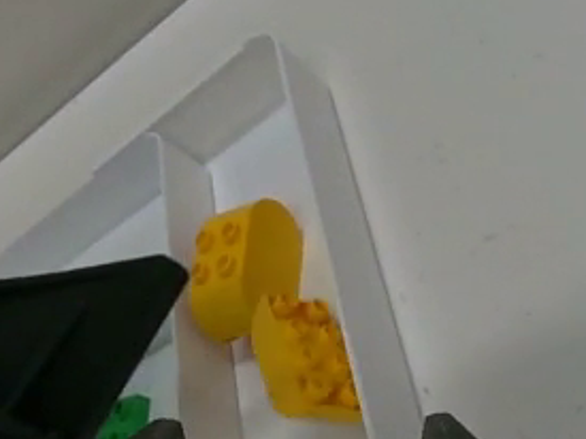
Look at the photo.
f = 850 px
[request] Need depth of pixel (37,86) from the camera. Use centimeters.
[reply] I'd estimate 64.9 cm.
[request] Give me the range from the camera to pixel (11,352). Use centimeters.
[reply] 23.8 cm or so.
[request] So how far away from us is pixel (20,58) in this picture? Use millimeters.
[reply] About 631 mm from the camera.
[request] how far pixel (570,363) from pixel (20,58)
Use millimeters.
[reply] 479 mm or so.
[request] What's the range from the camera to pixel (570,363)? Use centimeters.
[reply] It's roughly 28.9 cm from the lens.
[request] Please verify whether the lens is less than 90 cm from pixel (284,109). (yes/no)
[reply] yes
